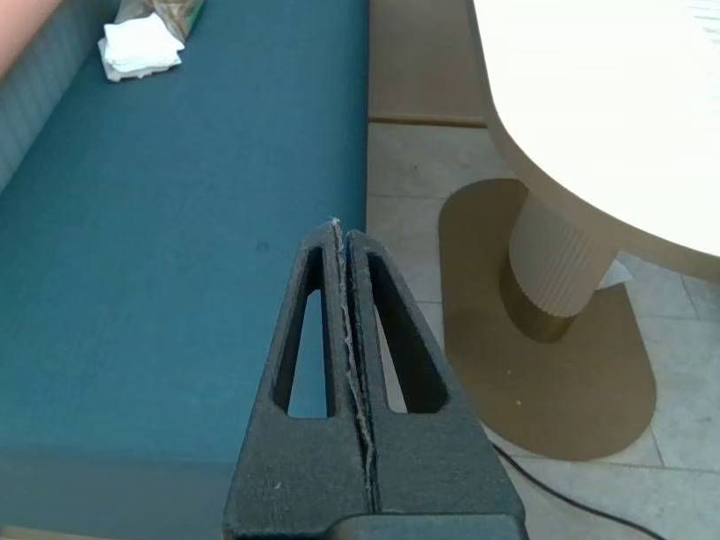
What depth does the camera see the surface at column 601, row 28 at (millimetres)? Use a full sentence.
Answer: Along the camera's viewing axis, the surface at column 601, row 28 is 523 mm out.
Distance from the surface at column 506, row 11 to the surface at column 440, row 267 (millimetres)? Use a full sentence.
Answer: Measured point to point, the surface at column 440, row 267 and the surface at column 506, row 11 are 788 mm apart.
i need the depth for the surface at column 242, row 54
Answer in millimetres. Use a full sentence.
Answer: Seen from the camera, the surface at column 242, row 54 lies at a depth of 1046 mm.
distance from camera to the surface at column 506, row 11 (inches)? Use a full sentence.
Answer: In camera coordinates, the surface at column 506, row 11 has a depth of 21.0 in.
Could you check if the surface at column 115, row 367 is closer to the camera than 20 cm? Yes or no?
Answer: No
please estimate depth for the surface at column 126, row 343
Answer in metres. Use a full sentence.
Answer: Measured from the camera, the surface at column 126, row 343 is 0.622 m away.
